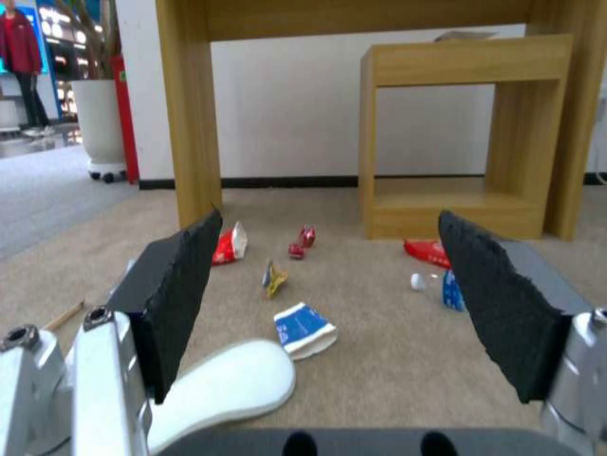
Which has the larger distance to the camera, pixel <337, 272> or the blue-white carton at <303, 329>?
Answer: Pixel <337, 272>.
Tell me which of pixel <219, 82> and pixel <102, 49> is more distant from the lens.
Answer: Pixel <102, 49>.
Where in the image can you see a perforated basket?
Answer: No perforated basket visible.
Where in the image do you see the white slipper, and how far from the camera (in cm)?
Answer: <222, 389>, 48 cm
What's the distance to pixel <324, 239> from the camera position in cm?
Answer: About 107 cm.
